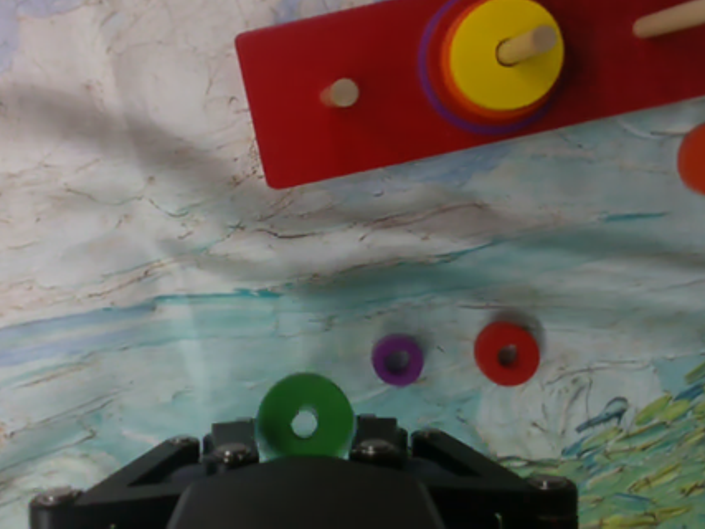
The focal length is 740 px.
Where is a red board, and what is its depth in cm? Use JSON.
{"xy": [629, 73], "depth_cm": 28.0}
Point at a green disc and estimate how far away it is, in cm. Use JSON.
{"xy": [302, 394], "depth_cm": 16.9}
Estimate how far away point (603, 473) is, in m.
0.30
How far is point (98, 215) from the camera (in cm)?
28.5
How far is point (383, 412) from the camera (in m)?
0.30
